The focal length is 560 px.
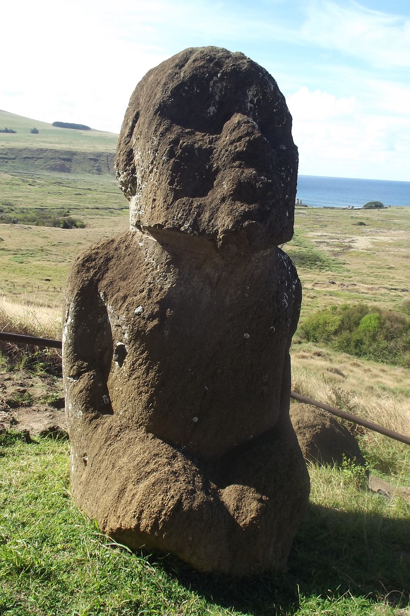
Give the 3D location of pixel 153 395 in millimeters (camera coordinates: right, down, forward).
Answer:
(-256, 434, 2775)

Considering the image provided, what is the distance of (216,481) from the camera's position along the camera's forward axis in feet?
9.18

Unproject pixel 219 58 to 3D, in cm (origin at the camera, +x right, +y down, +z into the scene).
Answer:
(7, -121, 272)

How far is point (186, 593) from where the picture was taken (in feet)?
8.21

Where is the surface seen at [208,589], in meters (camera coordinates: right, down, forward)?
(0.02, 1.29, 2.55)

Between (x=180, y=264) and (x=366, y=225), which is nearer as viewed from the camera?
(x=180, y=264)

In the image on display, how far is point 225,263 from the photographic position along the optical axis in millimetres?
2760

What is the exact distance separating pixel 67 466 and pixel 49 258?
27.8 meters

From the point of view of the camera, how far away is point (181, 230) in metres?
2.60

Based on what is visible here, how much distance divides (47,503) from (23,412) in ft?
6.24

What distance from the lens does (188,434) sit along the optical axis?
9.19 ft

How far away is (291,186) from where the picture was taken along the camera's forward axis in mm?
2799

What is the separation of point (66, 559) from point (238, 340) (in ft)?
4.34

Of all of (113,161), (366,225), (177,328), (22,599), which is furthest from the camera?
(366,225)

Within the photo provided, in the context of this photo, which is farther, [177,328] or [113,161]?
[113,161]

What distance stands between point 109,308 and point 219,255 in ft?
2.24

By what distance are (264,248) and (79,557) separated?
169cm

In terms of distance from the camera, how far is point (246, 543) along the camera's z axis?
267 centimetres

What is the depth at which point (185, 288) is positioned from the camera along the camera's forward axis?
9.21 ft

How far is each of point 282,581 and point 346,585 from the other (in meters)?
0.33

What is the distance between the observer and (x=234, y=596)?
2572mm

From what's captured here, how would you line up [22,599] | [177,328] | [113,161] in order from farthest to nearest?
[113,161], [177,328], [22,599]

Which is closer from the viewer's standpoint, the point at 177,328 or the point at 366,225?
the point at 177,328
